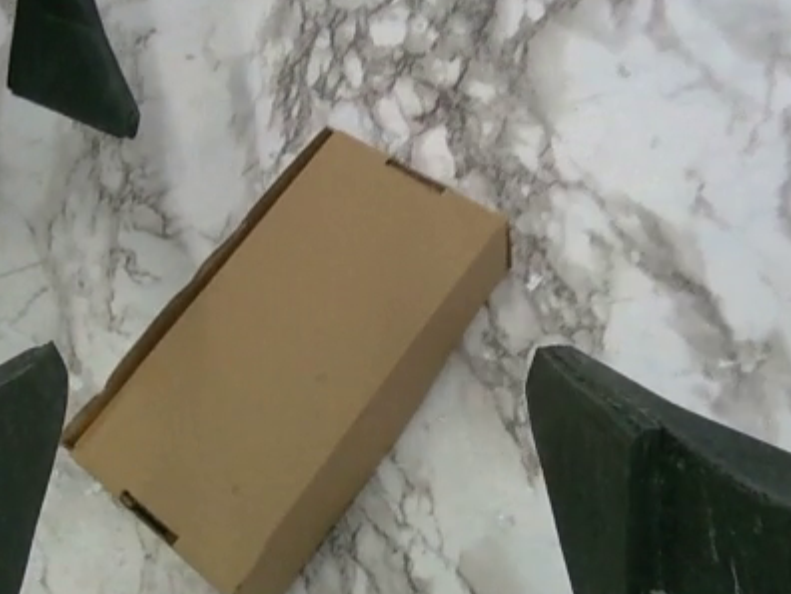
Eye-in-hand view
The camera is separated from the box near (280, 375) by 0.311 metres.
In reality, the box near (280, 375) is 0.110 metres wide.
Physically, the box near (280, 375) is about 0.178 metres in length.
